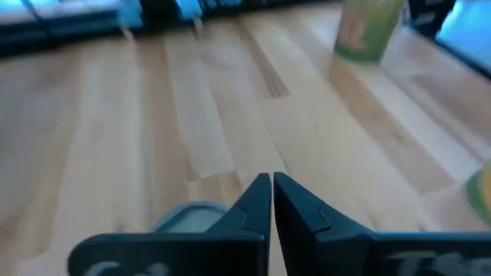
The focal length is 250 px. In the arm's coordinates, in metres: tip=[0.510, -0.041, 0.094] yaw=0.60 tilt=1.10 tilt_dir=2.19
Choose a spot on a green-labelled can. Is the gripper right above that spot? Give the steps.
Green-labelled can: at (370, 15)
Where the gripper would land: (268, 255)
Offset right in the picture ~ 0.126 m
Offset up in the picture ~ 0.231 m
Picture right, in the arm's axes = (cos(yaw), sin(yaw)) = (cos(0.60), sin(0.60)) = (0.825, 0.565)
Picture up, in the arm's axes = (-sin(yaw), cos(yaw)) = (-0.565, 0.825)
Move = offset right * picture right + offset up * picture up = 0.126 * (0.825, 0.565) + 0.231 * (-0.565, 0.825) = (-0.027, 0.262) m
Goal = tip + move = (0.510, -0.041) + (-0.027, 0.262) = (0.483, 0.221) m
Length of the move = sqrt((-0.027)**2 + 0.262**2) = 0.263 m
Lined up (within 0.02 m)? 0.263 >= 0.02, so no
